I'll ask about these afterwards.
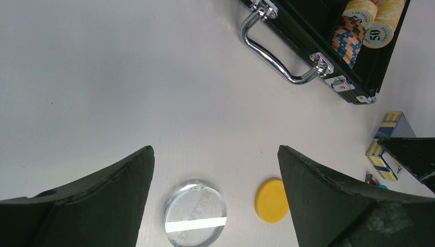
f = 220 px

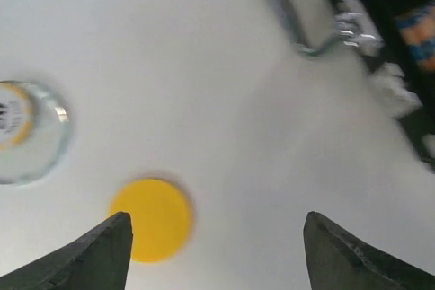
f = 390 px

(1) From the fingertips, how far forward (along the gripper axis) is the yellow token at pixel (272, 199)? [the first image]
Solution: 1.3 cm
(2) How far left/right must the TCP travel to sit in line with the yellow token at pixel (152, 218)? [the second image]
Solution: 4.0 cm to the left
